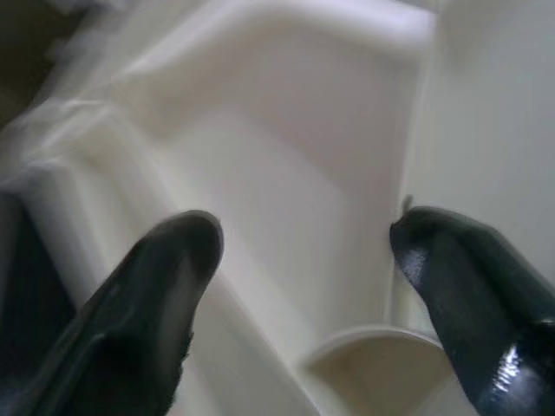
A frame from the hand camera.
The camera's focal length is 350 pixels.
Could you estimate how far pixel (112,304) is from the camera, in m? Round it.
0.06 meters
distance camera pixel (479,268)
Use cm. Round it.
7 centimeters
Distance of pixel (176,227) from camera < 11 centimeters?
yep
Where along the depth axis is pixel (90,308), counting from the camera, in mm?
61 millimeters
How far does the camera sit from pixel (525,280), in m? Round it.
0.06 meters
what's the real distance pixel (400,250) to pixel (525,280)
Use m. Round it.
0.04 meters
